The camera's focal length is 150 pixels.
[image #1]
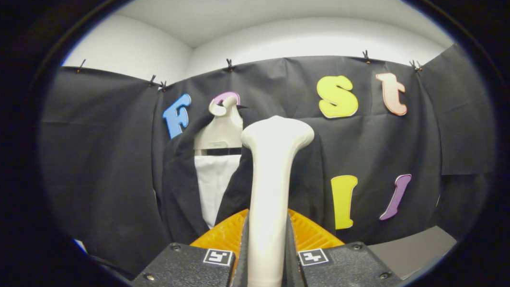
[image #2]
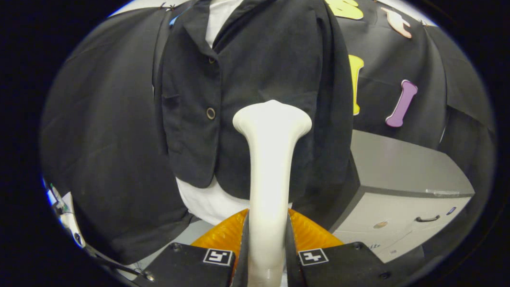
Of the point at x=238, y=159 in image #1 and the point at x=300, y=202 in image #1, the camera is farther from the point at x=238, y=159 in image #1.
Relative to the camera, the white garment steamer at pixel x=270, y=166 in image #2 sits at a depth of 13 cm.
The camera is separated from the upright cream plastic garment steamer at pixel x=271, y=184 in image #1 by 12 cm.
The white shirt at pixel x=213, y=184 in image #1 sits 29 cm from the camera.
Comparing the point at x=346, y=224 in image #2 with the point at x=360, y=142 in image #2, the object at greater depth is the point at x=360, y=142 in image #2.
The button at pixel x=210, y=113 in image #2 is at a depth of 28 cm.
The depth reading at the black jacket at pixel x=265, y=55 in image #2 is 22 cm.
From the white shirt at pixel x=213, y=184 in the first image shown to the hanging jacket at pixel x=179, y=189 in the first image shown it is 8 cm.
